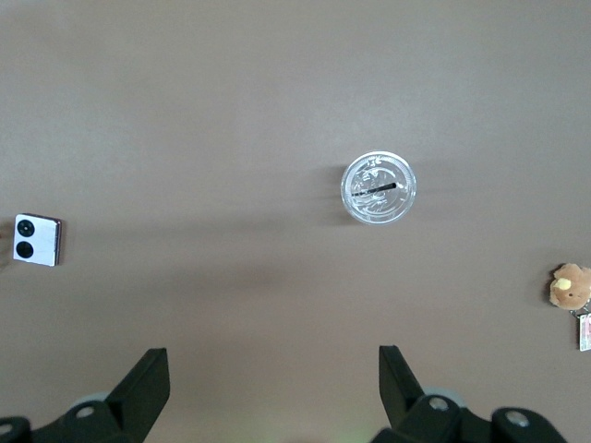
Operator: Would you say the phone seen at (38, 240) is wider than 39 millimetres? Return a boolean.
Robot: True
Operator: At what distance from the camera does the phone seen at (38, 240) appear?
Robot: Roughly 627 millimetres
